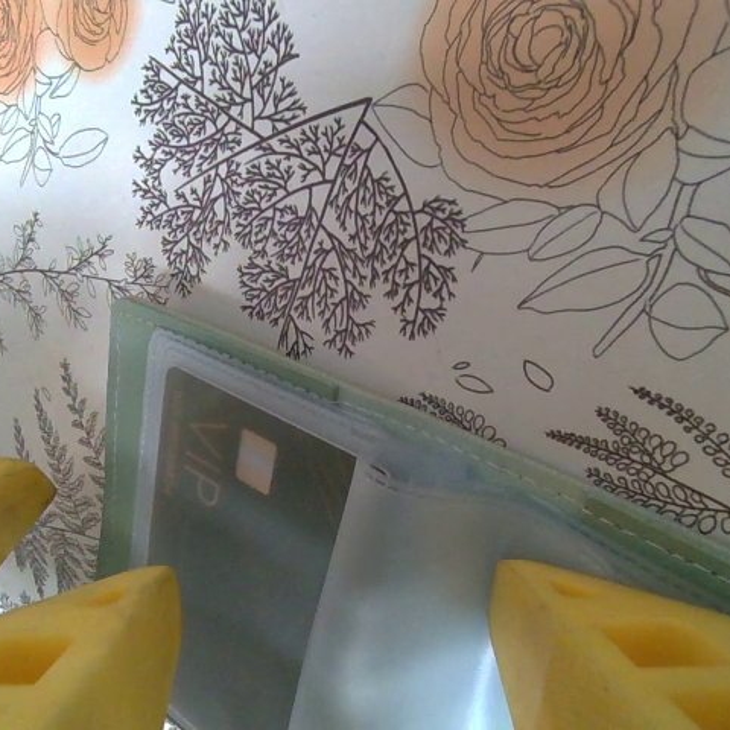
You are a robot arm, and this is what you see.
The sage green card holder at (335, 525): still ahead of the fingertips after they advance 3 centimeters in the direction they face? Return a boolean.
False
